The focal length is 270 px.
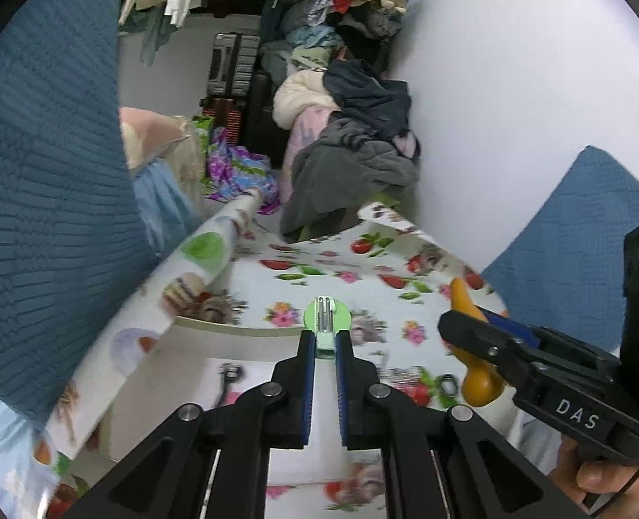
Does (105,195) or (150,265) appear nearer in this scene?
(105,195)

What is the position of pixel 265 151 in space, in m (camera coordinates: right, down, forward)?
(-0.312, -0.623, 1.441)

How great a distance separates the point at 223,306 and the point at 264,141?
1.257m

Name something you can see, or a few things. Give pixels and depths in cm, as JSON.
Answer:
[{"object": "small green hair clip", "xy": [326, 318], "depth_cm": 13.2}, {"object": "white open box", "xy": [240, 331], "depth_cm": 28.1}]

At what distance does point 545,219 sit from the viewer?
0.419m

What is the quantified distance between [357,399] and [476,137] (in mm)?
905

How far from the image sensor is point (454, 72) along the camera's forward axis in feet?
2.476

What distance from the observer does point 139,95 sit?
4.948 ft

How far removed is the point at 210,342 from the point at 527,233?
637 millimetres

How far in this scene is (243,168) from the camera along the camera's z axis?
1.286 m

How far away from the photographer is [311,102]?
1.000 meters

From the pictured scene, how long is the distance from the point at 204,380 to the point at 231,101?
1.482 meters

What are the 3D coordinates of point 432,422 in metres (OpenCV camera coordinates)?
(0.033, 0.048, 0.064)

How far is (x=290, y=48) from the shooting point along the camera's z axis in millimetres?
1165

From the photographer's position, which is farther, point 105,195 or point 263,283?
point 263,283

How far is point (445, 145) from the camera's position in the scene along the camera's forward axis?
0.846 m

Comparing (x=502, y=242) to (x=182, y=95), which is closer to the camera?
(x=502, y=242)

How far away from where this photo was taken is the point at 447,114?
32.28 inches
